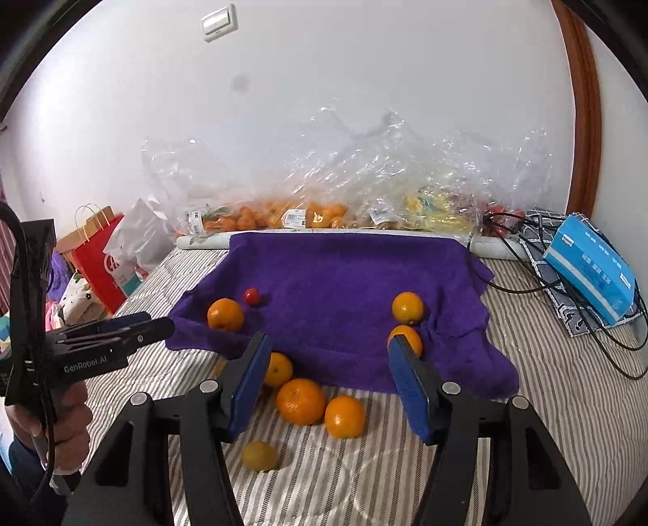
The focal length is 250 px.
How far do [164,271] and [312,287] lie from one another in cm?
33.8

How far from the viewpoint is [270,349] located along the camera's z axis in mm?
107

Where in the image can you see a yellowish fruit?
(259, 455)

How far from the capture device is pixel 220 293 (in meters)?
0.319

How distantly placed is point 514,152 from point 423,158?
0.191 metres

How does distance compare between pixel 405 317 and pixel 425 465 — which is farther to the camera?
pixel 405 317

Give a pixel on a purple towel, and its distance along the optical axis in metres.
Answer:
(344,283), 0.326 metres

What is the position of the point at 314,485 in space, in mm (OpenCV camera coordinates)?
(-11, 161, 141)

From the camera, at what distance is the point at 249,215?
19.70 inches

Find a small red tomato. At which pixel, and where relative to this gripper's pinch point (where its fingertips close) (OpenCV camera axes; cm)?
(251, 295), offset (-9.8, -1.0, 17.2)

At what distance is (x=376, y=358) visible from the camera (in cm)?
19.2

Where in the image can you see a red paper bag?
[101,262]

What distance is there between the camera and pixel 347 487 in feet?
0.449

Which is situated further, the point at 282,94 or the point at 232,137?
the point at 232,137

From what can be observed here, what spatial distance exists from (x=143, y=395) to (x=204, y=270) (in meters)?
0.392

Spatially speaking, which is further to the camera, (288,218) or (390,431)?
(288,218)

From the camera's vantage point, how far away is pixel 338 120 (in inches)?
13.89

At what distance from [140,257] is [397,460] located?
0.699 metres

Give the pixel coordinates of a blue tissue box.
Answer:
(591, 275)

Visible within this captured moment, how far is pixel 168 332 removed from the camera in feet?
0.576

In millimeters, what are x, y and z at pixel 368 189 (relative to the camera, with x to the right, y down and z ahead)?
(69, -148, 413)

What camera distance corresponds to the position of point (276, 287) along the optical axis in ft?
1.102
